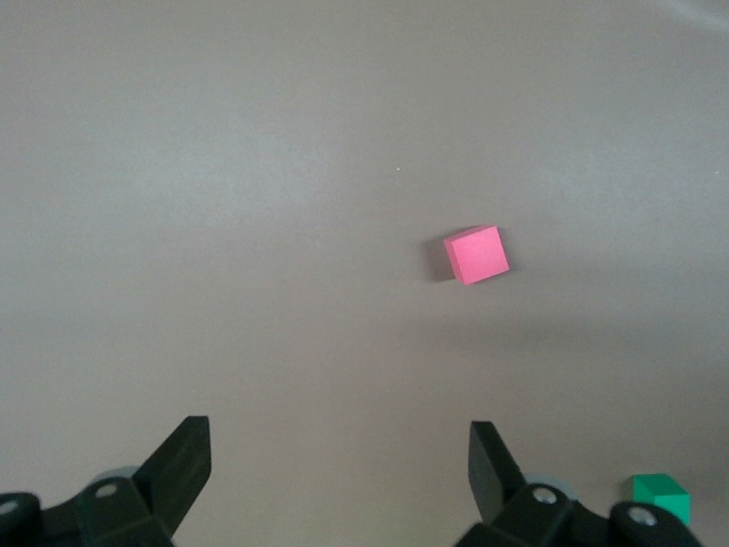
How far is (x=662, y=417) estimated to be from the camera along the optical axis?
2.124ft

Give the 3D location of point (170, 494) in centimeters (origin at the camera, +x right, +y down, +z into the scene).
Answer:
(-5.6, 6.1, 12.5)

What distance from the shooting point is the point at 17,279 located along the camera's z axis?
62.2 cm

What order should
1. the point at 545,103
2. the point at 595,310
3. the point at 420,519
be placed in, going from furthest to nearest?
the point at 420,519 > the point at 595,310 > the point at 545,103

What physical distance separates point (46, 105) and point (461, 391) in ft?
2.282

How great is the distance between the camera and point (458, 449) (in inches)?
25.80

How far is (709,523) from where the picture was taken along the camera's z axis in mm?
671

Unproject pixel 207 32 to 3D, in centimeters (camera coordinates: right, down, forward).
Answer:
(-21.0, -32.2, 57.3)

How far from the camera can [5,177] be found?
1.972ft

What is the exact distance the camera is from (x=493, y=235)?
0.551 m

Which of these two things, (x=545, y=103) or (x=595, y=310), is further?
(x=595, y=310)

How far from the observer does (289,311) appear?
0.626 meters

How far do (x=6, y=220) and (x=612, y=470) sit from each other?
94.8cm

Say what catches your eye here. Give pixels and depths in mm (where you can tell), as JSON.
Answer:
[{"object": "green cube", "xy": [660, 498]}, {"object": "red cube", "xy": [475, 253], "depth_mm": 555}]

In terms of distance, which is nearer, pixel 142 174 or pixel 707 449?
pixel 142 174

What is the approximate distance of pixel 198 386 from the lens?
0.643 meters

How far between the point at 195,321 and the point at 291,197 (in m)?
0.224

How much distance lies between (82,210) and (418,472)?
612 millimetres
